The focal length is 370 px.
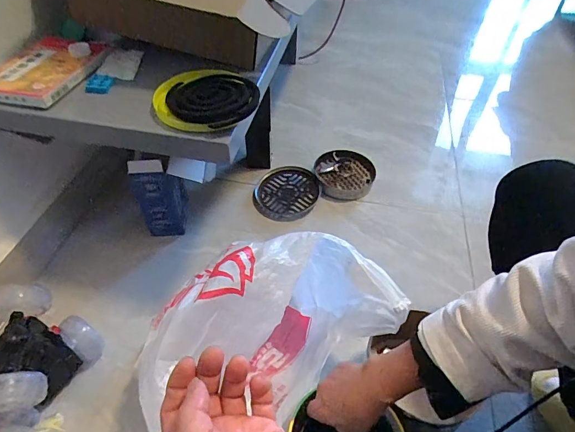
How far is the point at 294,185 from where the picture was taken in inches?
33.39

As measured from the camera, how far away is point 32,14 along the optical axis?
602 mm

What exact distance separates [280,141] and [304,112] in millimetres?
148

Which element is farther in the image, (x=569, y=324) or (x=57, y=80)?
(x=57, y=80)

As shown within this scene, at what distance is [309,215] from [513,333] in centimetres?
51.3

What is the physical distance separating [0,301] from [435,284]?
0.68 metres

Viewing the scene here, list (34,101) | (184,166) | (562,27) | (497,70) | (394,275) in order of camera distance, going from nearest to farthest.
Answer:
(34,101) → (184,166) → (394,275) → (562,27) → (497,70)

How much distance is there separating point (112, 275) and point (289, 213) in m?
0.37

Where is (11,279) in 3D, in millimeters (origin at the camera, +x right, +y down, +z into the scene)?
(-482, 111, 648)

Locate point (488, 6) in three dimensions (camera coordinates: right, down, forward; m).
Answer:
(1.030, -1.077, 1.922)

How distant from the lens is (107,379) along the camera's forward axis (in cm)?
58.3

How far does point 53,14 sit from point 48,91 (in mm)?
191

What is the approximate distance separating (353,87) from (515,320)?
99.5cm

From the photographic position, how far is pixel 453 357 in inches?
13.22

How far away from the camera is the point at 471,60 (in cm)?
201.6

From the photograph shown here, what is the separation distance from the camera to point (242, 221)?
2.548 ft

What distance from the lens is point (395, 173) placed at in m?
0.89

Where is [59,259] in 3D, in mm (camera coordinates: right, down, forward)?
(-417, 79, 679)

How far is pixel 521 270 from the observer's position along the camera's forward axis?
318mm

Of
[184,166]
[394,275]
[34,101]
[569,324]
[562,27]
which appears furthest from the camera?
[562,27]

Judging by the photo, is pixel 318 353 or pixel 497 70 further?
pixel 497 70

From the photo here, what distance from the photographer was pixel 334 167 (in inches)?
33.83
